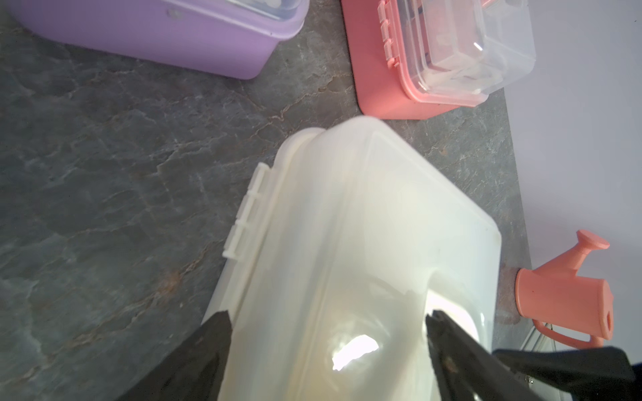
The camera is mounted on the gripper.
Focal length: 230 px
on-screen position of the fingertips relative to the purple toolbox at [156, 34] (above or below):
below
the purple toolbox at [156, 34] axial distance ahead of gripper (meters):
0.096
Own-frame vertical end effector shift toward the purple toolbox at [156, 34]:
up
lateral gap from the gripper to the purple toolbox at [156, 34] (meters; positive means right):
-0.098
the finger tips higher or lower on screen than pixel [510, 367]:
higher
